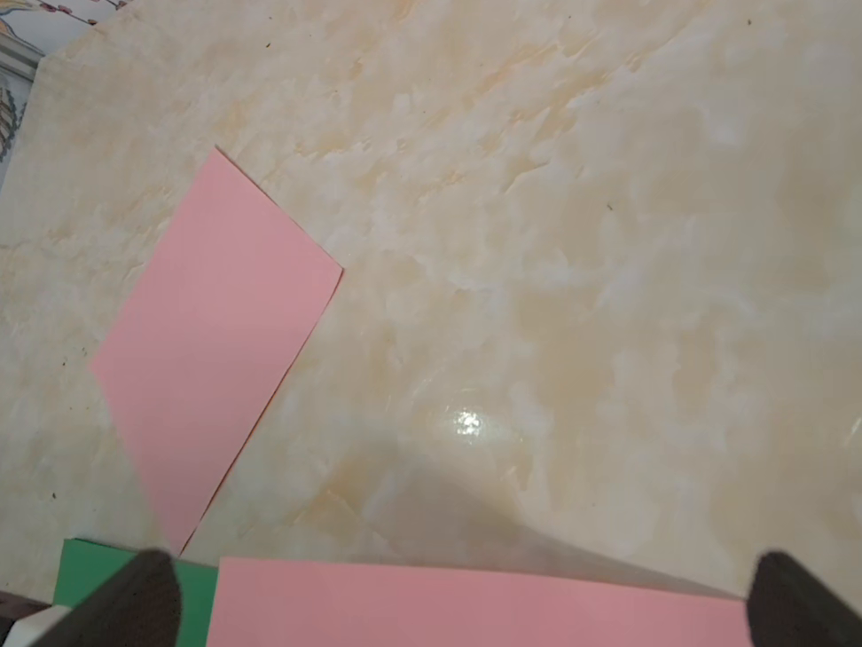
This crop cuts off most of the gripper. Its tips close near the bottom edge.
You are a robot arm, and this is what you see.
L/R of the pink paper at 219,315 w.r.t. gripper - Left.
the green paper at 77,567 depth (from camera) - 15.5 in.
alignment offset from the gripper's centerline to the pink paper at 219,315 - Left by 6.5 in, down by 4.8 in.
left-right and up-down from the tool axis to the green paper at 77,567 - Left by 10.2 in, down by 10.3 in.
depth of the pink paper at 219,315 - 15.6 in.
